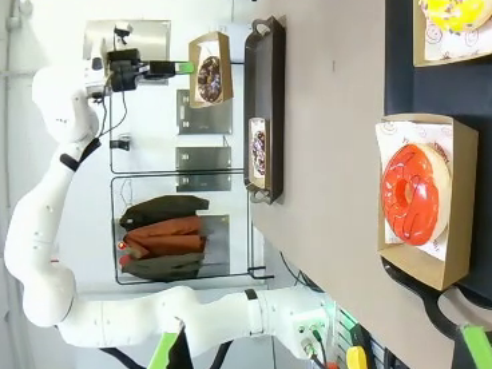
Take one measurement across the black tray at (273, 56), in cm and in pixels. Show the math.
Physical size: about 41.9 cm
Edge pixels: (263, 202), (265, 20)
Size in the image = sqrt((265 - 263)^2 + (202 - 20)^2) = 182 px
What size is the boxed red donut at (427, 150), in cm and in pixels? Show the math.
Physical size: about 15.2 cm
Edge pixels: (417, 278), (428, 114)
Size in the image = sqrt((428 - 417)^2 + (278 - 114)^2) = 164 px
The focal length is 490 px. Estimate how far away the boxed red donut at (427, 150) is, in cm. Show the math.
Distance = focal length * physical size / size in the image = 490 * 15.2 / 164 = 45.4 cm
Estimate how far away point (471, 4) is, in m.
0.342
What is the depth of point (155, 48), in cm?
409.1
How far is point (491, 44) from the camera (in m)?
0.339
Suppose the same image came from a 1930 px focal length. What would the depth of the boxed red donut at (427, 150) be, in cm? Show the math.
Distance = focal length * physical size / size in the image = 1930 * 15.2 / 164 = 178.9 cm
